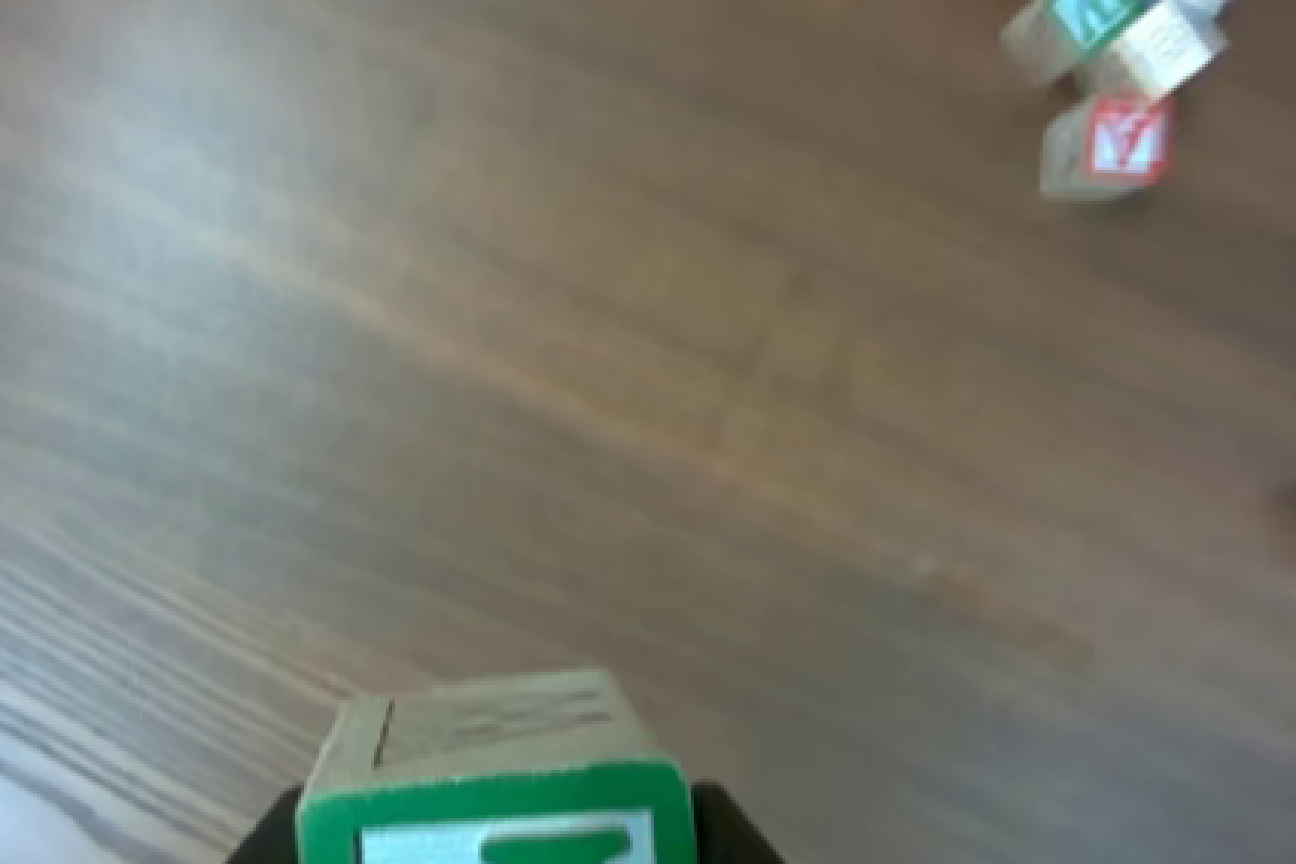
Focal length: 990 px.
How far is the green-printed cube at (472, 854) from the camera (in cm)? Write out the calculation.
Physical size ≈ 3.1 cm
Endpoints: (299, 854), (692, 854)
Size in pixels = 692 − 299 = 393 px
Depth = focal length × physical size / size in pixels = 990 × 3.1 / 393 = 7.8 cm
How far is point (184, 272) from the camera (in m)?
0.403
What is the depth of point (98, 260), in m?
0.402
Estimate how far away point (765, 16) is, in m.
0.401
